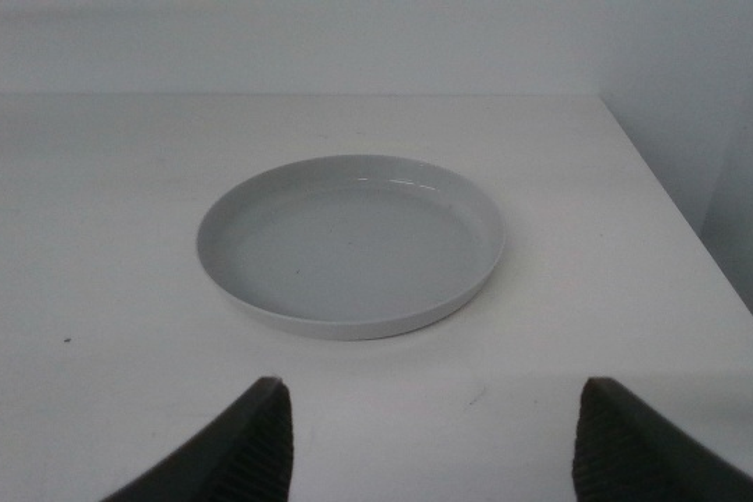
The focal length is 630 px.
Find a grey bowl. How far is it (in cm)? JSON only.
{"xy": [352, 244], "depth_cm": 40.8}
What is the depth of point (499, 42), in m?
0.594
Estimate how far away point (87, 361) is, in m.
0.324
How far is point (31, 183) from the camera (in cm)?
46.7
